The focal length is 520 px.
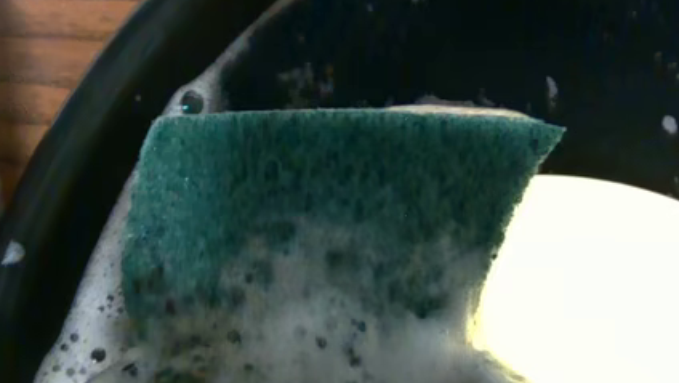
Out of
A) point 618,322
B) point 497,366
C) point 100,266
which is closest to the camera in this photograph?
point 497,366

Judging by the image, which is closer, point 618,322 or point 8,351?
point 8,351

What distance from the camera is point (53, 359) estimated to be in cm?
10.8

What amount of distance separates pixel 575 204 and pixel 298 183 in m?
0.08

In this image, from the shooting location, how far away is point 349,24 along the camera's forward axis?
13.6 centimetres

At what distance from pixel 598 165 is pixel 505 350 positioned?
56mm

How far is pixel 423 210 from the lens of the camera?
0.314 feet

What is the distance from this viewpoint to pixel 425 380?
94 mm

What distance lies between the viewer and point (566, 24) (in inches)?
5.81

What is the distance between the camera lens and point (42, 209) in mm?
106

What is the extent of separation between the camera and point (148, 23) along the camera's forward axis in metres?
0.12

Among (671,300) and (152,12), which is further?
(671,300)

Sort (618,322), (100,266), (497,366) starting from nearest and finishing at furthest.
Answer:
(497,366)
(100,266)
(618,322)

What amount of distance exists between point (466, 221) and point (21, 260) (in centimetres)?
9.0

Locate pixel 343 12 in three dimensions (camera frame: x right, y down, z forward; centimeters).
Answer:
(0.1, -4.7, 13.6)

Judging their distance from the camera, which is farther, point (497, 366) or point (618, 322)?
point (618, 322)

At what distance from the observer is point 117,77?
0.373ft

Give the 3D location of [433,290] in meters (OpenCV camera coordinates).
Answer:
(0.017, 0.018, 0.096)

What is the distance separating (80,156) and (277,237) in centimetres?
5.0

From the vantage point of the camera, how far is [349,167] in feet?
0.31

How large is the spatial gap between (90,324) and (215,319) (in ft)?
0.12

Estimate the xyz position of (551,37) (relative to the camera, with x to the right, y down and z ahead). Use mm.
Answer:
(58, -42, 146)

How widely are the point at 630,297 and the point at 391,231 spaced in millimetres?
79
